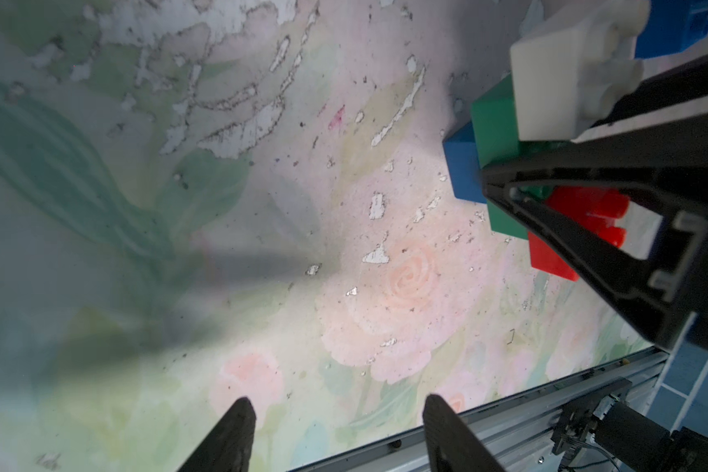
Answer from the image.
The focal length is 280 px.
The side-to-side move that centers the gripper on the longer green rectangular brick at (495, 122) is 6.4 centimetres right.
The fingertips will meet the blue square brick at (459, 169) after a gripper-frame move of 6.2 centimetres right, 5.5 centimetres up and 7.8 centimetres forward.
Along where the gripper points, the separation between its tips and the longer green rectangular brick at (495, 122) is 5.9 centimetres.
